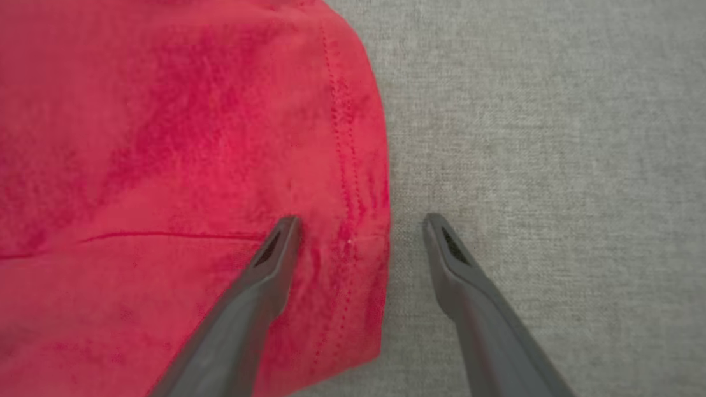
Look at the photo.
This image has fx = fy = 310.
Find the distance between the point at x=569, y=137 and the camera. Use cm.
10.3 cm
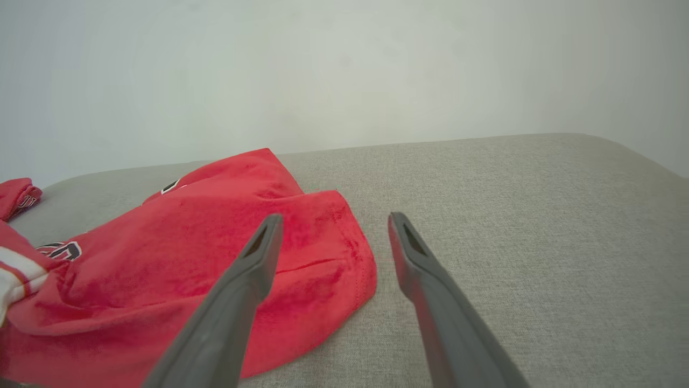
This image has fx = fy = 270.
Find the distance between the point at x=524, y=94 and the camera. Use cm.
53.0 cm
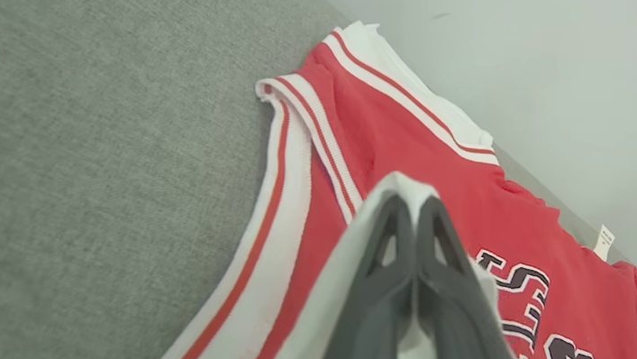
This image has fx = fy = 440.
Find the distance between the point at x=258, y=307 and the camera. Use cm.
15.4 cm
